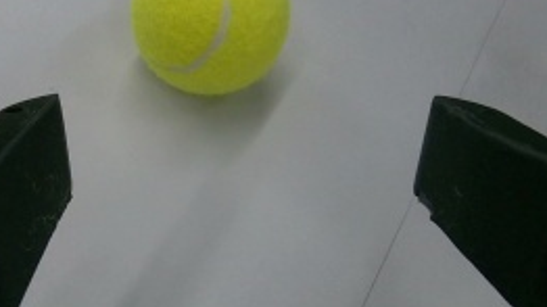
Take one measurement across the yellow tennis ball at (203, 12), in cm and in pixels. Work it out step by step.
Actual size ≈ 6.3 cm
Edge pixels: (130, 12), (289, 12)
Apparent size = 289 - 130 = 159 px
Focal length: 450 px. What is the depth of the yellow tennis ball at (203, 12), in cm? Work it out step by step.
Distance from the camera = focal length * actual size / apparent size = 450 * 6.3 / 159 = 17.8 cm
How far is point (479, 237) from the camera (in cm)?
8.6
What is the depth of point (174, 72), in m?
0.180
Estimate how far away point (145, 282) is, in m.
0.164
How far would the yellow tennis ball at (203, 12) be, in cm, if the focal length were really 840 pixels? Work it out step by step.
Distance from the camera = focal length * actual size / apparent size = 840 * 6.3 / 159 = 33.3 cm
